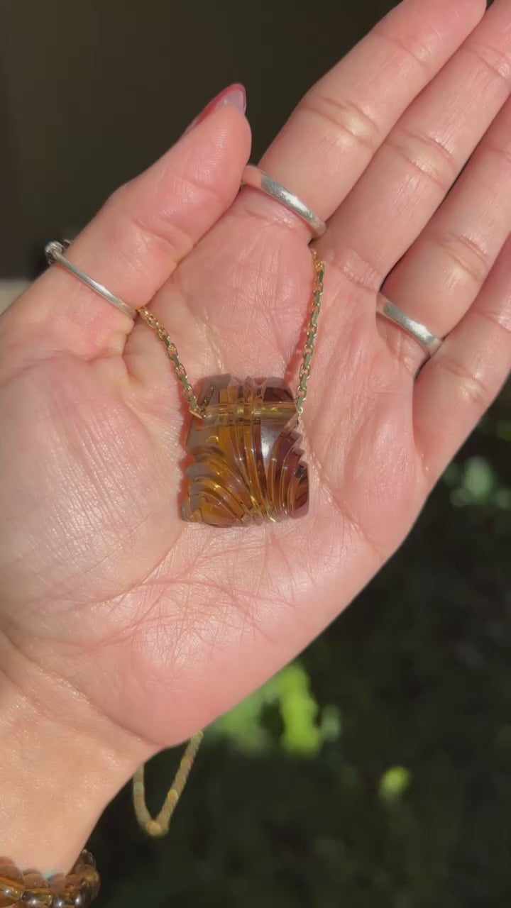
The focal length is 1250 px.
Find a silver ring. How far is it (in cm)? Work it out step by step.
Position in the image: (61, 259)
Opposite edges: (45, 246), (135, 317)
Apparent size = sqrt((135 - 45)^2 + (317 - 246)^2) = 115 px
Actual size: about 2.1 cm
Distance = focal length * actual size / apparent size = 1250 * 2.1 / 115 = 22.8 cm
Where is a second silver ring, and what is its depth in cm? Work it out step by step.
Position in the image: (283, 197)
Opposite edges: (245, 168), (325, 230)
Apparent size = sqrt((325 - 245)^2 + (230 - 168)^2) = 101 px
Actual size: about 1.9 cm
Distance = focal length * actual size / apparent size = 1250 * 1.9 / 101 = 23.5 cm
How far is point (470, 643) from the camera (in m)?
0.282
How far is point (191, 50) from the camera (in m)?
0.316
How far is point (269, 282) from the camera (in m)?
0.238
